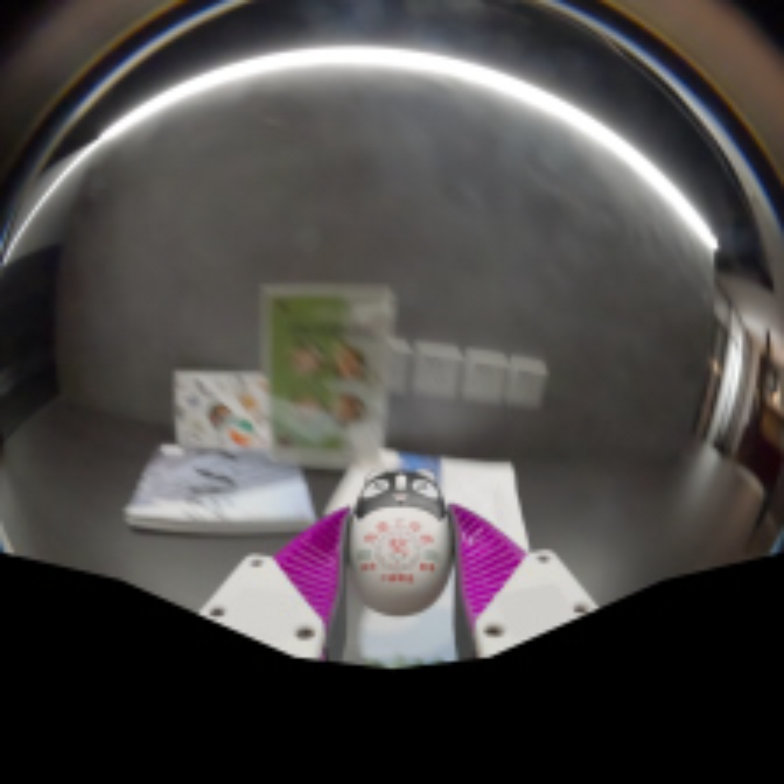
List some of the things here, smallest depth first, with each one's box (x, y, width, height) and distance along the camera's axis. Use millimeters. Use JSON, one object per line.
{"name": "white book", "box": [126, 444, 189, 92], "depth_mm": 387}
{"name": "white book", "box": [326, 452, 202, 216], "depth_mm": 505}
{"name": "white illustrated card", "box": [175, 371, 95, 81], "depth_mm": 542}
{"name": "white wall socket", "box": [385, 336, 28, 60], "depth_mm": 574}
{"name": "white wall socket", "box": [413, 343, 49, 56], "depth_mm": 585}
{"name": "white wall socket", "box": [462, 350, 46, 56], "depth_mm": 601}
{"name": "white wall socket", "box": [504, 357, 46, 49], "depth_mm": 605}

